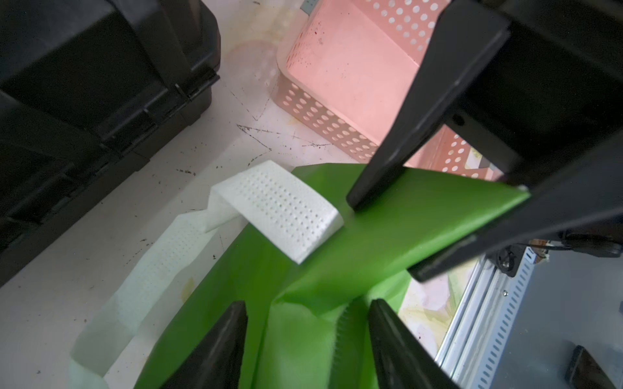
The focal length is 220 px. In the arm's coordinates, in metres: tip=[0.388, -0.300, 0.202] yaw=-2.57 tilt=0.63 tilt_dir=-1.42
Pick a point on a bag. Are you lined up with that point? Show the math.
Bag: pixel (308, 301)
Going straight down, the gripper lands at: (307, 312)
Offset right in the image ≈ -0.003 m
Offset up in the image ≈ 0.009 m
Image right, in the arm's axes = (cos(yaw), sin(yaw)) = (cos(-2.57), sin(-2.57)) = (-0.841, -0.541)
Image up, in the arm's axes = (-sin(yaw), cos(yaw)) = (0.541, -0.841)
Move = offset right × image right + offset up × image up = -0.003 × (-0.841, -0.541) + 0.009 × (0.541, -0.841) = (0.007, -0.006) m
Target = tip + move = (0.388, -0.300) + (0.007, -0.006) = (0.395, -0.306) m
Distance to move = √(0.007² + (-0.006)²) = 0.009 m
Lined up (within 0.02 m)? 0.009 < 0.02, so yes
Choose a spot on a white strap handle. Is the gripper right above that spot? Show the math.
White strap handle: pixel (286, 209)
Going straight down, the gripper lands at: (307, 312)
Offset right in the image ≈ -0.011 m
Offset up in the image ≈ 0.042 m
Image right, in the arm's axes = (cos(yaw), sin(yaw)) = (cos(-2.57), sin(-2.57)) = (-0.841, -0.541)
Image up, in the arm's axes = (-sin(yaw), cos(yaw)) = (0.541, -0.841)
Move = offset right × image right + offset up × image up = -0.011 × (-0.841, -0.541) + 0.042 × (0.541, -0.841) = (0.032, -0.029) m
Target = tip + move = (0.388, -0.300) + (0.032, -0.029) = (0.420, -0.329) m
Distance to move = √(0.032² + (-0.029)²) = 0.043 m
Lined up (within 0.02 m)? 0.043 ≥ 0.02, so no
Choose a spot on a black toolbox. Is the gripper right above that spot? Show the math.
Black toolbox: pixel (109, 68)
Going straight down, the gripper lands at: (307, 312)
Offset right in the image ≈ -0.096 m
Offset up in the image ≈ 0.112 m
Image right, in the arm's axes = (cos(yaw), sin(yaw)) = (cos(-2.57), sin(-2.57)) = (-0.841, -0.541)
Image up, in the arm's axes = (-sin(yaw), cos(yaw)) = (0.541, -0.841)
Move = offset right × image right + offset up × image up = -0.096 × (-0.841, -0.541) + 0.112 × (0.541, -0.841) = (0.141, -0.042) m
Target = tip + move = (0.388, -0.300) + (0.141, -0.042) = (0.529, -0.342) m
Distance to move = √(0.141² + (-0.042)²) = 0.147 m
Lined up (within 0.02 m)? 0.147 ≥ 0.02, so no
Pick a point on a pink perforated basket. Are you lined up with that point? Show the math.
Pink perforated basket: pixel (351, 50)
Going straight down, the gripper lands at: (307, 312)
Offset right in the image ≈ 0.122 m
Offset up in the image ≈ 0.263 m
Image right, in the arm's axes = (cos(yaw), sin(yaw)) = (cos(-2.57), sin(-2.57)) = (-0.841, -0.541)
Image up, in the arm's axes = (-sin(yaw), cos(yaw)) = (0.541, -0.841)
Move = offset right × image right + offset up × image up = 0.122 × (-0.841, -0.541) + 0.263 × (0.541, -0.841) = (0.040, -0.287) m
Target = tip + move = (0.388, -0.300) + (0.040, -0.287) = (0.428, -0.587) m
Distance to move = √(0.040² + (-0.287)²) = 0.290 m
Lined up (within 0.02 m)? 0.290 ≥ 0.02, so no
